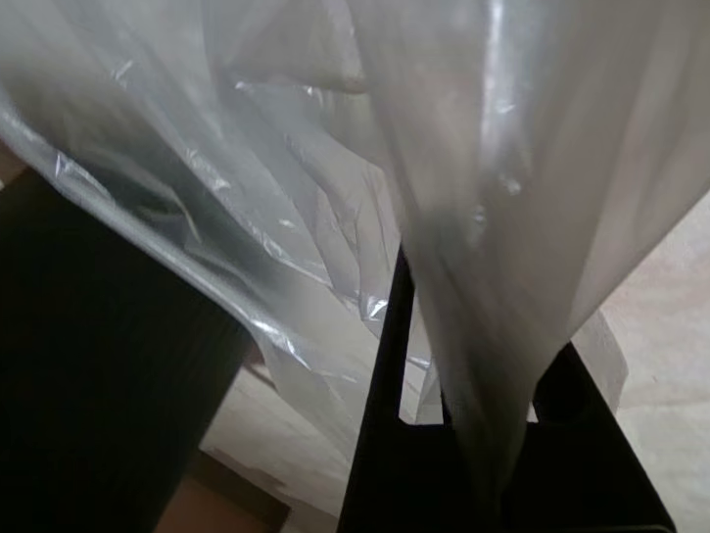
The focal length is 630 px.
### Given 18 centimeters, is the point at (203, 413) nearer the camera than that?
No

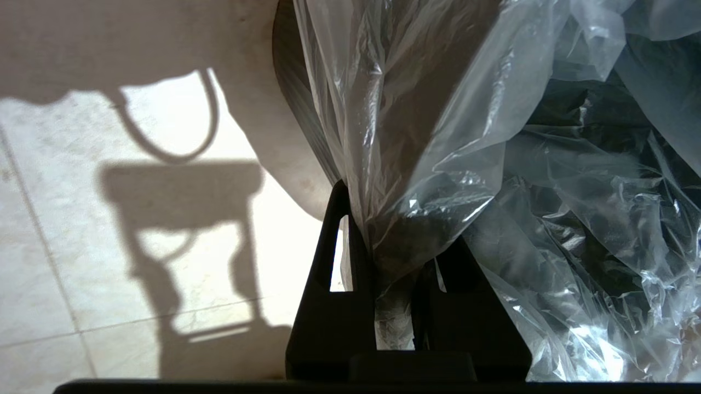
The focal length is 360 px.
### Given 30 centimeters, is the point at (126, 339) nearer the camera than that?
No

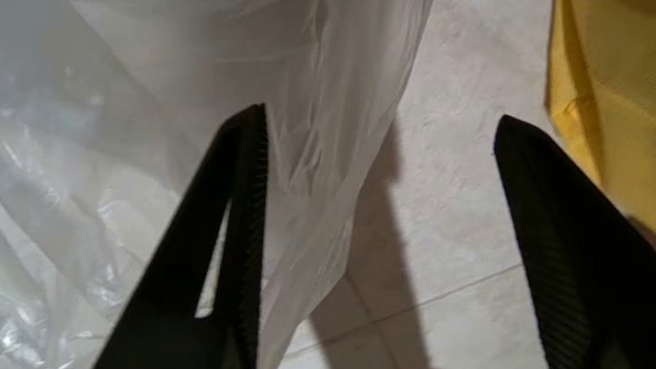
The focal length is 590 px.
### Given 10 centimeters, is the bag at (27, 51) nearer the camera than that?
No

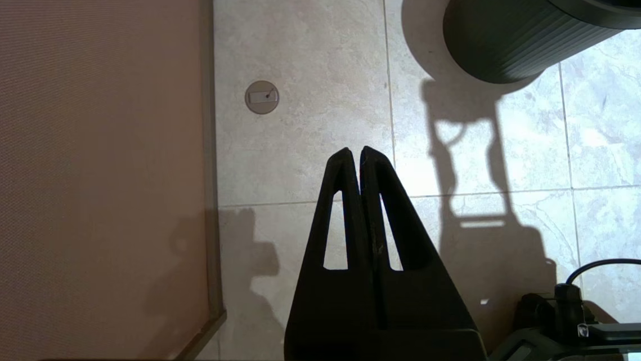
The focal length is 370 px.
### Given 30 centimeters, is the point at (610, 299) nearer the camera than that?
No

